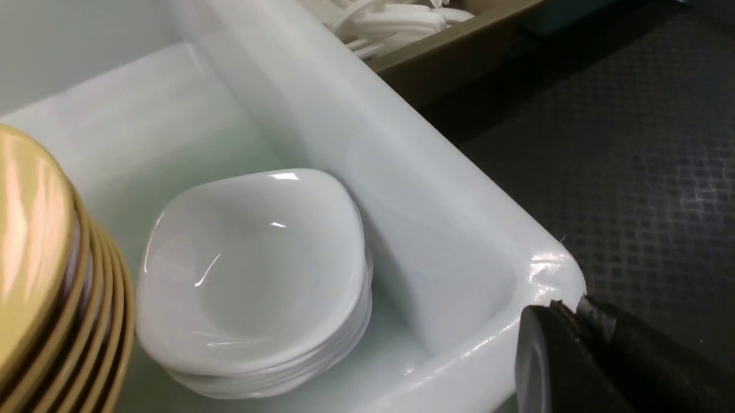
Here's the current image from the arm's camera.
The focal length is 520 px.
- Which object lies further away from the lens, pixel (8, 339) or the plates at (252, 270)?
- the plates at (252, 270)
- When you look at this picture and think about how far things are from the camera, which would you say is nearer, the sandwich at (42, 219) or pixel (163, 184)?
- not in frame
